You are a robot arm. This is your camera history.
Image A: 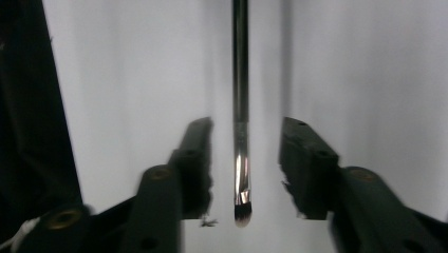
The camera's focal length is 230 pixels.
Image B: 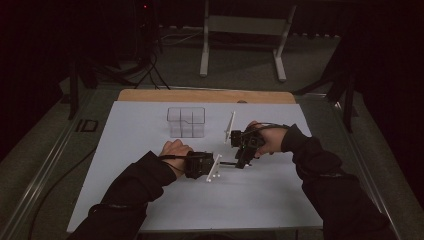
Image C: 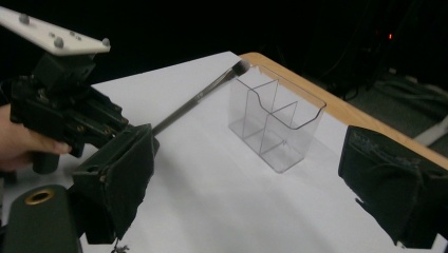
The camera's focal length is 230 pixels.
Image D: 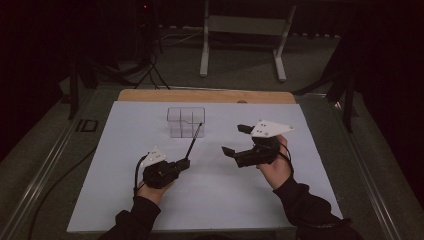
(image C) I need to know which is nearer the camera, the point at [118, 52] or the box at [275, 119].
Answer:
box at [275, 119]
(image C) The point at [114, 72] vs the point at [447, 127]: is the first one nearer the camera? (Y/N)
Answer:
Y.
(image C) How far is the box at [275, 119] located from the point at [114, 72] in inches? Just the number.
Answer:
37.1
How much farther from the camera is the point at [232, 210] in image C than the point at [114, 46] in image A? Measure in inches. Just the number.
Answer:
3.6
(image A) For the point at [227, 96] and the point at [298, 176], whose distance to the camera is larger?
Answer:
point at [227, 96]
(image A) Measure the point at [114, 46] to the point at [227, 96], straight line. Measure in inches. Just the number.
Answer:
4.2
